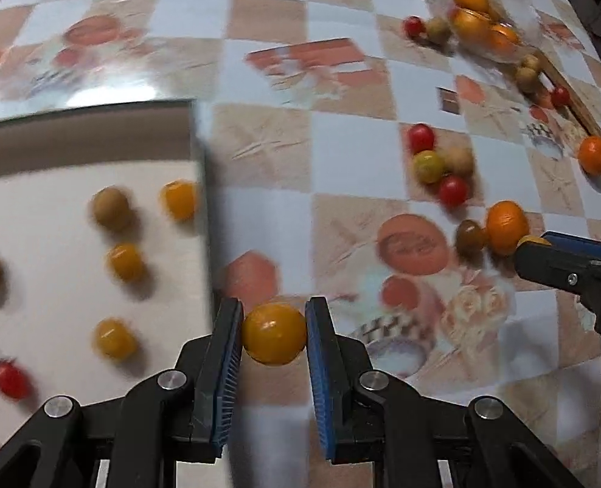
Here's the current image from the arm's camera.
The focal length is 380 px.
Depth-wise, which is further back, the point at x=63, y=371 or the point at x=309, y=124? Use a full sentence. Of the two, the point at x=63, y=371 and the point at x=309, y=124, the farther is the point at x=309, y=124.
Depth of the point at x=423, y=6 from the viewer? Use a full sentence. The photo places the point at x=423, y=6 at a depth of 12.5 inches.
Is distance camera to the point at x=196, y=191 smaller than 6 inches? No.
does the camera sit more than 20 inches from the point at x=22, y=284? No.
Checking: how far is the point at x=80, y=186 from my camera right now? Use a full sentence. The point at x=80, y=186 lies at roughly 8.0 inches from the camera.
